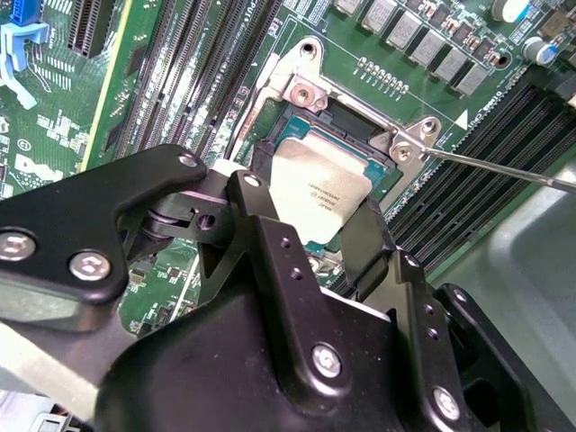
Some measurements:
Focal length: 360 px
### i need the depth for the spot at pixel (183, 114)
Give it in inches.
The spot at pixel (183, 114) sits about 5.3 inches away.

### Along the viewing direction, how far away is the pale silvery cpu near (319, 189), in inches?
5.8 inches from the camera.

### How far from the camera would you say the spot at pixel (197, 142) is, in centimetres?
Depth: 14.2 centimetres.

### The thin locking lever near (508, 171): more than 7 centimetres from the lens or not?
yes

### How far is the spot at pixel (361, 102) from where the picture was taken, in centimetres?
I'd estimate 13.3 centimetres.

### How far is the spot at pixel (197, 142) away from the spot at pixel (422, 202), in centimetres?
About 10.0 centimetres, straight-line.

